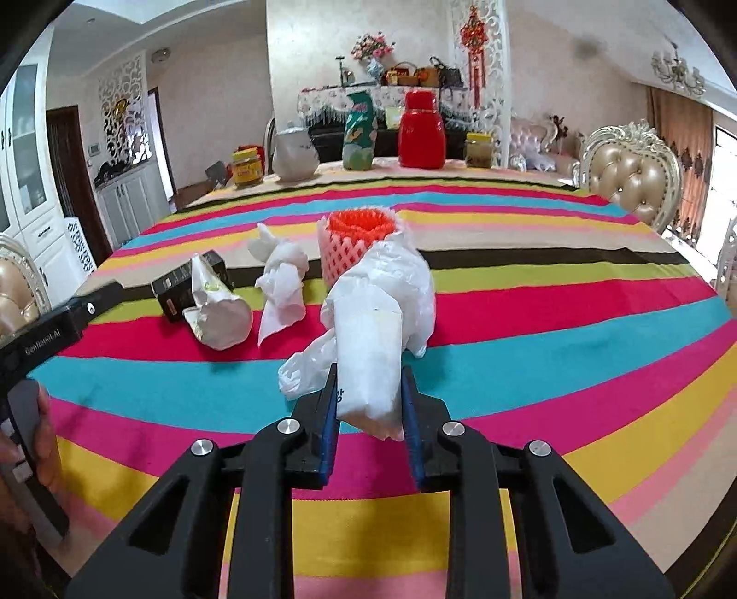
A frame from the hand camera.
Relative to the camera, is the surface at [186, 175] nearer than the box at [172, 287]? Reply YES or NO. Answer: NO
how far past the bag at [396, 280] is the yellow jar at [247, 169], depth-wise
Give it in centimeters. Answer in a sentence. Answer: I'd say 51.3 centimeters.
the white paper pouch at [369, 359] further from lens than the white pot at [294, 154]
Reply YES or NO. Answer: NO
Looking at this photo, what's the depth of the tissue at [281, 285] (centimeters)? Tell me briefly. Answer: Approximately 23.1 centimeters.
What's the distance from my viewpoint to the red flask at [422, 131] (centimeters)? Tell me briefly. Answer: 67.5 centimeters or so.
